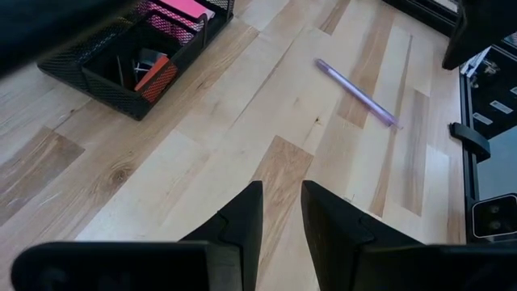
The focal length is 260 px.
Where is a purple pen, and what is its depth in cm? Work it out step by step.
Pixel: (358, 92)
Endpoints: (315, 60), (400, 128)
Size in the image = √((400 − 315)² + (128 − 60)²) = 109 px
Real size ≈ 14.5 cm
Depth = focal length × real size / size in the image = 260 × 14.5 / 109 = 34.6 cm
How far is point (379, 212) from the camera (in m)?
0.264
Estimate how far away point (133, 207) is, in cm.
20.3
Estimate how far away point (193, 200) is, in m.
0.218
